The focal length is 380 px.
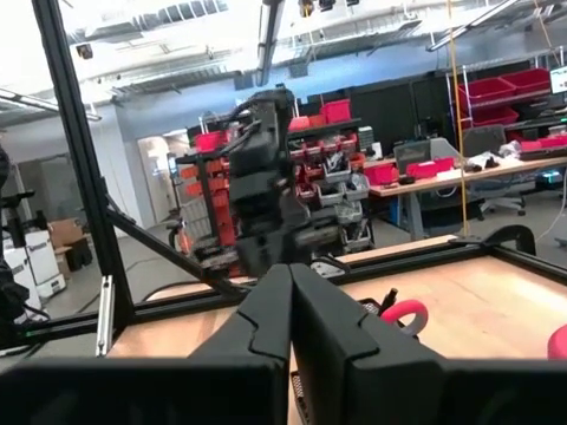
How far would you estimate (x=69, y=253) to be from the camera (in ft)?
13.625

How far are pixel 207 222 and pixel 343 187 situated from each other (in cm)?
96.9

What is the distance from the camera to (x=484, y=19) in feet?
15.317

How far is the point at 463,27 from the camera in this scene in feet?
15.143

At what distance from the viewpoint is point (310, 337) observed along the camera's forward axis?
0.259 ft

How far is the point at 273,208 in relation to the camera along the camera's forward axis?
45.5 centimetres

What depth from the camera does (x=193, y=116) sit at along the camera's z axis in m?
4.836

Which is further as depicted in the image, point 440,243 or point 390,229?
point 390,229

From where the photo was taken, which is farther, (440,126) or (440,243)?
(440,126)

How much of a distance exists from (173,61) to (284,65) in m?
1.362

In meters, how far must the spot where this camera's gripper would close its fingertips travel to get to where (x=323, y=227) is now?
0.354

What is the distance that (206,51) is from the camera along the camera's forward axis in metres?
4.550

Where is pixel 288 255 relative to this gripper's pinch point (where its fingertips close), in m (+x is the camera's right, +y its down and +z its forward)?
(0.004, 0.031, 0.333)

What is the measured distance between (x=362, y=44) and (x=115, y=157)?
133.36 inches

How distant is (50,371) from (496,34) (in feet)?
18.892

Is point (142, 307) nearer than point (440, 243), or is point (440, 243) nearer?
point (142, 307)

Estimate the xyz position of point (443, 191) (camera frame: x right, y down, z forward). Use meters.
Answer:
(1.201, -0.156, 2.993)

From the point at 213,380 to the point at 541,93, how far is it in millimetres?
4870

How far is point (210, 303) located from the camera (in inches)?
28.70

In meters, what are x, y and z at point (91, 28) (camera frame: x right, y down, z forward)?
(-1.871, -1.791, 3.545)

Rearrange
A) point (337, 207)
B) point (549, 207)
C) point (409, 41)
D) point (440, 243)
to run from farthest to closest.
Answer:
point (409, 41), point (549, 207), point (337, 207), point (440, 243)

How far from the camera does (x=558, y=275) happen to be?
1.981 ft

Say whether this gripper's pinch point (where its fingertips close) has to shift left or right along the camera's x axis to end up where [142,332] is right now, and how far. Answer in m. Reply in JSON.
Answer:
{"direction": "left", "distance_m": 0.261}

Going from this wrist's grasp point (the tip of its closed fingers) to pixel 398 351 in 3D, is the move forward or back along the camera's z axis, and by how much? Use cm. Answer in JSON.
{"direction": "back", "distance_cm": 5.0}

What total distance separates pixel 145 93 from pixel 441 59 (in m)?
3.710

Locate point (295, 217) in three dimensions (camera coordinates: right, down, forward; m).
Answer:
(0.014, 0.006, 0.461)

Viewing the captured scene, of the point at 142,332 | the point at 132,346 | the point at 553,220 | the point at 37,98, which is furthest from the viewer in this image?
the point at 37,98
